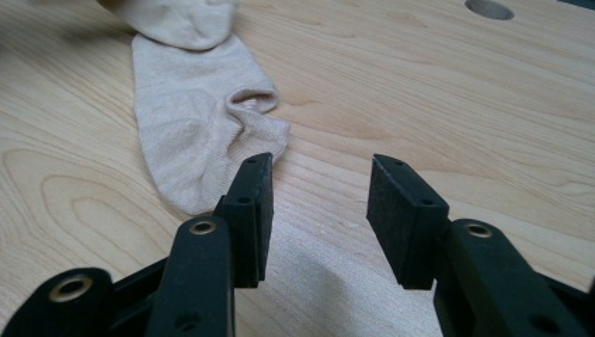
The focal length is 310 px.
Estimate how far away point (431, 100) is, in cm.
20.6
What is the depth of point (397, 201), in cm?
8.0
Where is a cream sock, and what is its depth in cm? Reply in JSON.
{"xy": [205, 90], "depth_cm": 19.0}
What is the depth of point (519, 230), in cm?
14.5
